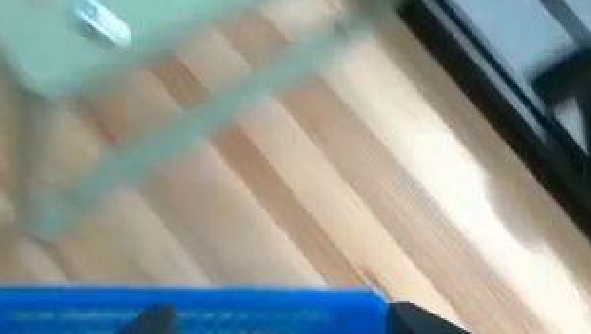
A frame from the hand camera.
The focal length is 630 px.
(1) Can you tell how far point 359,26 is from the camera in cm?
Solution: 35.4 centimeters.
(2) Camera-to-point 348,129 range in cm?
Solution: 32.9 centimeters.
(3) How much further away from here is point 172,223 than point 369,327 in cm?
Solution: 4.2 centimeters.
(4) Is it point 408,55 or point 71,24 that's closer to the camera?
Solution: Point 71,24.
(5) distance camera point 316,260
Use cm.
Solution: 29.6 centimeters.
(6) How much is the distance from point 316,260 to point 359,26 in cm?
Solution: 13.5 centimeters.
